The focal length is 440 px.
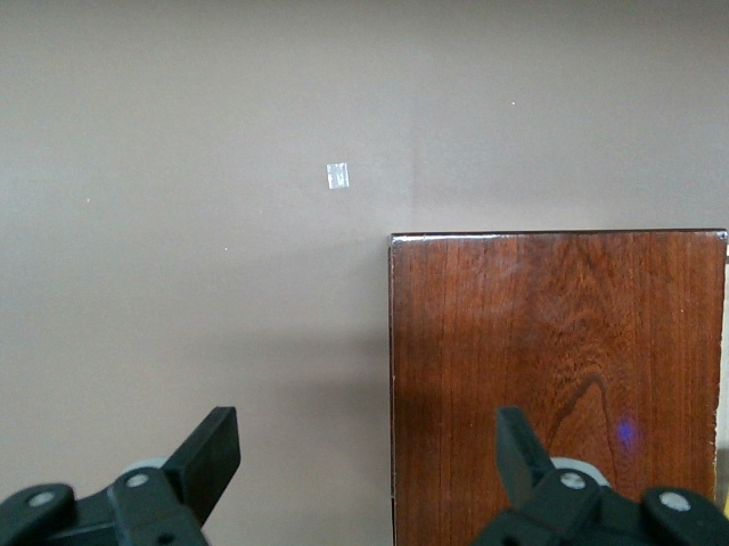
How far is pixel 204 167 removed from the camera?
542 mm

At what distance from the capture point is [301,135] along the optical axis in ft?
1.761

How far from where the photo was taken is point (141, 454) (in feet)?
1.880

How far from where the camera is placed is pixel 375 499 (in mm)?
572

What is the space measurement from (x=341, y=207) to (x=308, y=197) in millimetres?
42

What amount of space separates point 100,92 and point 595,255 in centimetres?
57.9

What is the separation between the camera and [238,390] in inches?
22.19

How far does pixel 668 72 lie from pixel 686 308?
346mm

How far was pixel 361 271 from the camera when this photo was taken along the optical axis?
0.549 meters

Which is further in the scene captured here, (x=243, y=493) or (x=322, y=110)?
(x=243, y=493)

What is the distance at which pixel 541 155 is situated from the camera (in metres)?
0.533

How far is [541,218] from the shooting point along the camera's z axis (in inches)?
21.25

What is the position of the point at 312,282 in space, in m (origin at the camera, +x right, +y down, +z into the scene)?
(-0.069, 0.006, 0.551)

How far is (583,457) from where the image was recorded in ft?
1.142

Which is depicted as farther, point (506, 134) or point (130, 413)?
point (130, 413)

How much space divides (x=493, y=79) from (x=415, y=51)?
0.100 metres

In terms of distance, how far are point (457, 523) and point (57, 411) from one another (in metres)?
0.524

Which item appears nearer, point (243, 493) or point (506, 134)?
point (506, 134)

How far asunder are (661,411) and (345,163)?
15.97 inches

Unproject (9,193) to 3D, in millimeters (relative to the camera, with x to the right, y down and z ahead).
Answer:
(-449, -106, 548)

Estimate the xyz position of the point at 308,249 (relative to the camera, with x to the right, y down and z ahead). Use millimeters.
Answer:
(-74, -35, 548)
